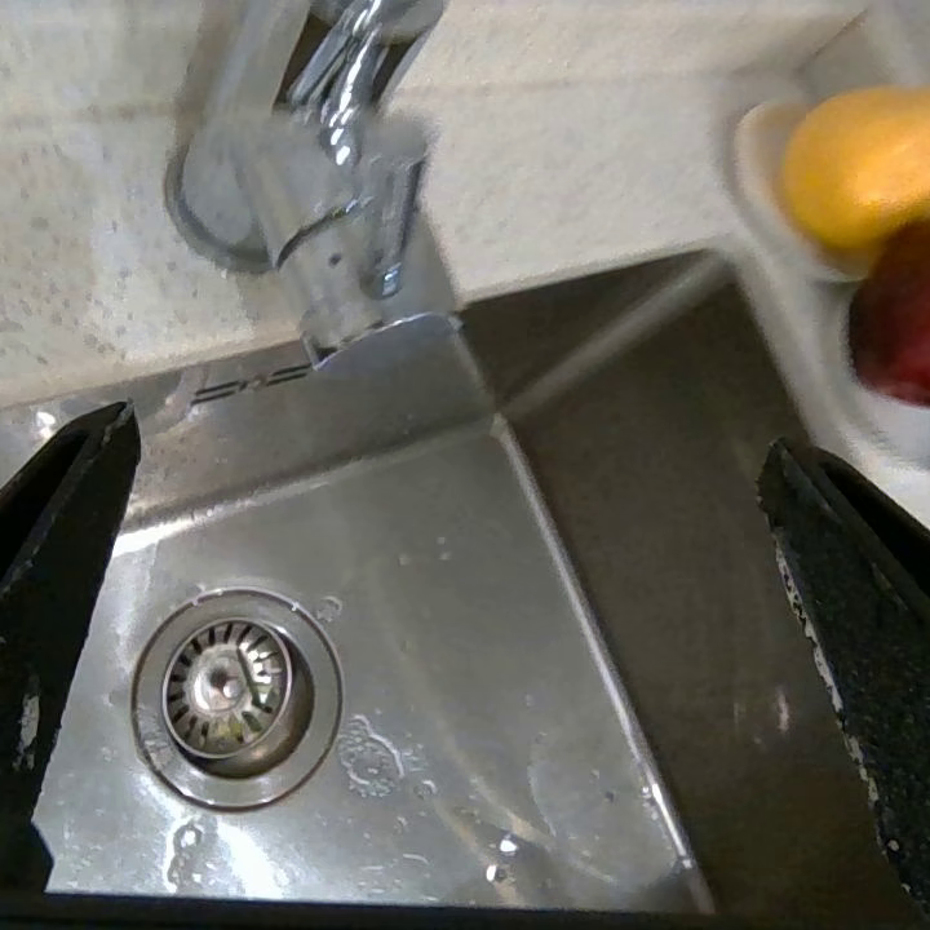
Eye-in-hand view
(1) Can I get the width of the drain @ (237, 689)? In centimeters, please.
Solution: 11.6 centimeters
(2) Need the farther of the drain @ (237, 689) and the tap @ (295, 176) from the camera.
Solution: the drain
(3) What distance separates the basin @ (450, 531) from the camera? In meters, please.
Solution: 0.554 meters
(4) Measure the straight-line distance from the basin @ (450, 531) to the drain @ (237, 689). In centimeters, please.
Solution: 17.3 centimeters
